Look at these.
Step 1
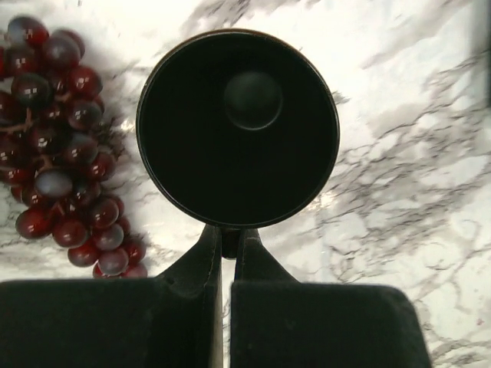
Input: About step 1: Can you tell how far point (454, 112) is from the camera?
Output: approximately 27.5 centimetres
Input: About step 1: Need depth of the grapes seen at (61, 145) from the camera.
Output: approximately 18.0 centimetres
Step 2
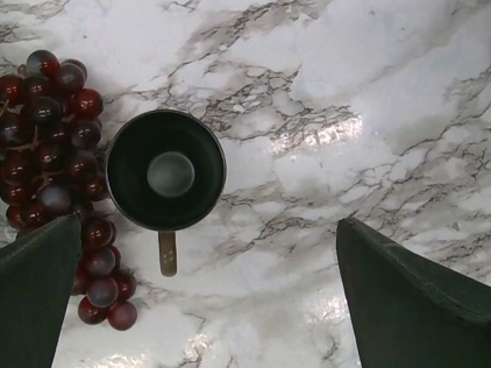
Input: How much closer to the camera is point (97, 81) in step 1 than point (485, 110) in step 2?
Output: 18.0 centimetres
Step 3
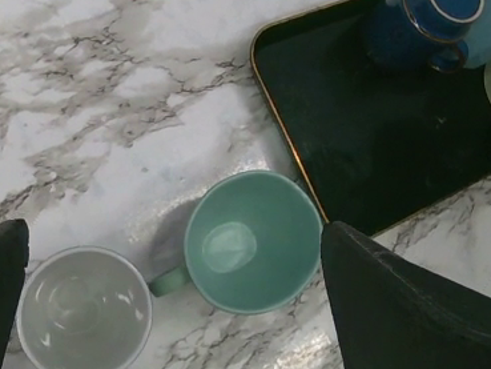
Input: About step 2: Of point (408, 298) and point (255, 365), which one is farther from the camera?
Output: point (255, 365)
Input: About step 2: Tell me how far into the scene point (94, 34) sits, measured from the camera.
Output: approximately 32.8 centimetres
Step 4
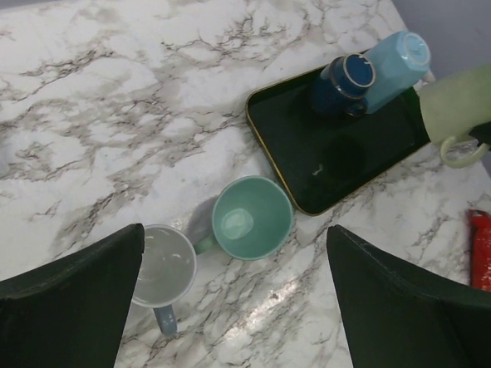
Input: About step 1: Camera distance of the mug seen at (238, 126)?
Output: approximately 16.4 centimetres
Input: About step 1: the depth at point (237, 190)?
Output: approximately 13.4 centimetres
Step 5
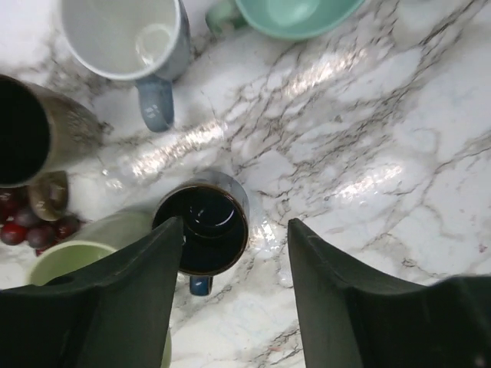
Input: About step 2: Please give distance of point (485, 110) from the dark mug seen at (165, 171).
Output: approximately 25.8 centimetres
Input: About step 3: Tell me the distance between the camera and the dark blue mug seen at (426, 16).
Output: approximately 39.3 centimetres
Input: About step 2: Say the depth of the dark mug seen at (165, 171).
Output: approximately 32.8 centimetres
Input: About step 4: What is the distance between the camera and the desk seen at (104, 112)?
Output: approximately 37.4 centimetres
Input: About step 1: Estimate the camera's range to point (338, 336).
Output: approximately 3.0 centimetres
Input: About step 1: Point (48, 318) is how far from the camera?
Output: approximately 3.2 centimetres
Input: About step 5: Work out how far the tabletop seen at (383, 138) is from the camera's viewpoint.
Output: approximately 26.0 centimetres
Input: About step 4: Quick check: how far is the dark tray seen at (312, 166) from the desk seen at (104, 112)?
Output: approximately 27.5 centimetres
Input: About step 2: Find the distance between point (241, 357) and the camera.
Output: approximately 34.3 centimetres
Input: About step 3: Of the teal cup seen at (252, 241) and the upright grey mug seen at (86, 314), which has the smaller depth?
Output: the upright grey mug
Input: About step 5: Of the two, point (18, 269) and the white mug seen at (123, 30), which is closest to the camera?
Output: the white mug seen at (123, 30)
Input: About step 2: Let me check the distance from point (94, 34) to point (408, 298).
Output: approximately 30.6 centimetres
